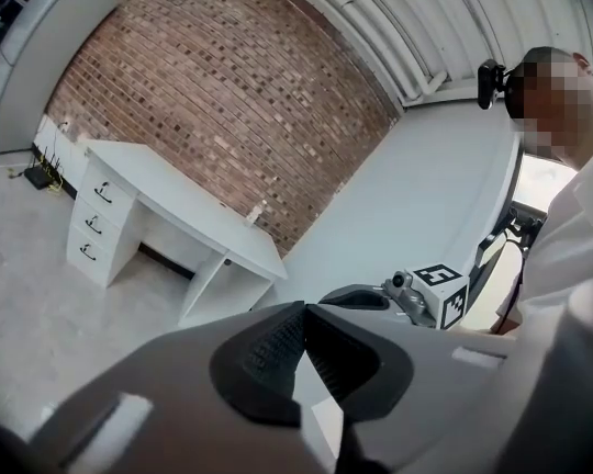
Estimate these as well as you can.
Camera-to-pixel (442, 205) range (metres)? 0.764
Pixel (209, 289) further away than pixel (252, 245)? Yes
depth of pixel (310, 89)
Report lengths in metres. 1.035
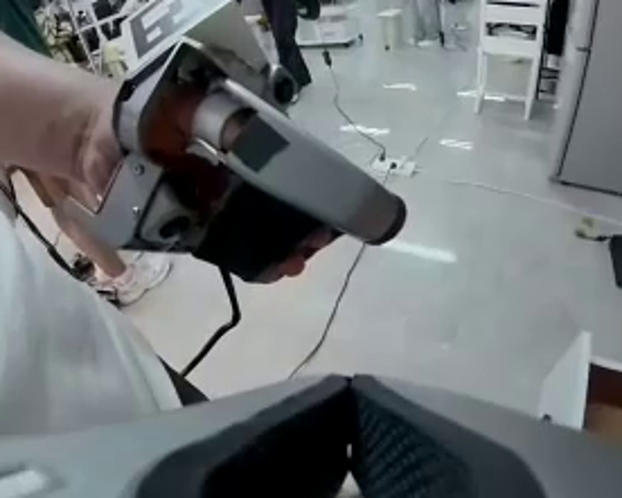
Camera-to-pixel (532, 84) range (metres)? 1.766
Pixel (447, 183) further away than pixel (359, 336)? Yes
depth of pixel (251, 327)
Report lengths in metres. 1.307
